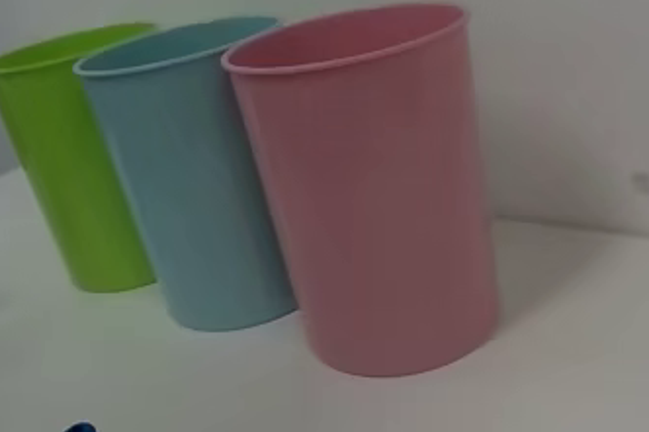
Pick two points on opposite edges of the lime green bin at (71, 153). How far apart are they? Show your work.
Physical size ≈ 23.2 cm
Edges: (69, 34), (69, 274)
Size in pixels = 274 - 34 = 240 px
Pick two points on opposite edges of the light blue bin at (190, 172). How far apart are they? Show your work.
Physical size ≈ 25.2 cm
Edges: (175, 28), (194, 328)
Size in pixels = √((194 - 175)² + (328 - 28)²) = 301 px
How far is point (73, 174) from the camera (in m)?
0.657
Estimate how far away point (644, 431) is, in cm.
41.4
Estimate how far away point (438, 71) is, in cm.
43.1
